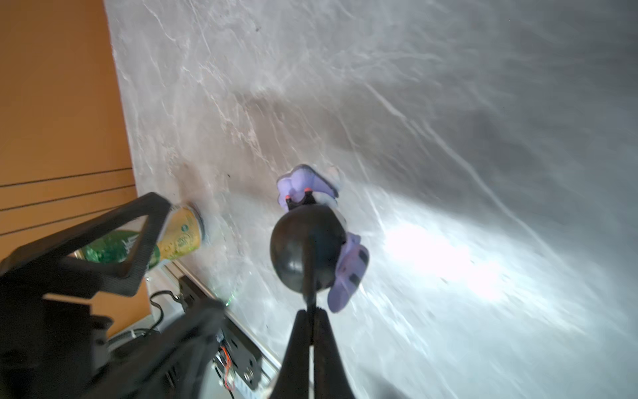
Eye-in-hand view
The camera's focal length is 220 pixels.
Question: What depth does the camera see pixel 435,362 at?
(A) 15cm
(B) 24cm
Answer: (A) 15cm

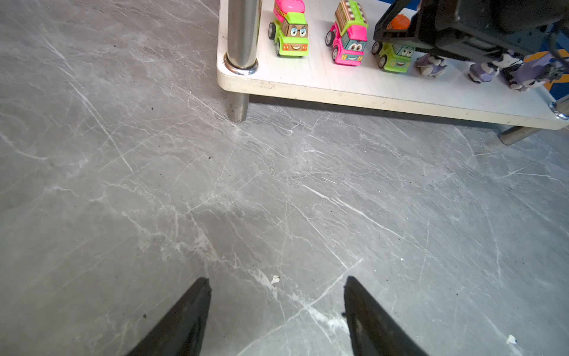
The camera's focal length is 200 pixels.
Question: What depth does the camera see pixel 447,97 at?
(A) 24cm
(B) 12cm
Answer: (A) 24cm

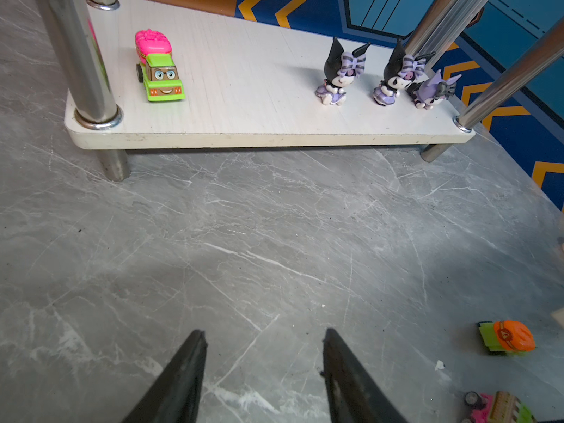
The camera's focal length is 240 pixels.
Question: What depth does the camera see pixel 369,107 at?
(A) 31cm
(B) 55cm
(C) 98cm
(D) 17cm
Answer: (A) 31cm

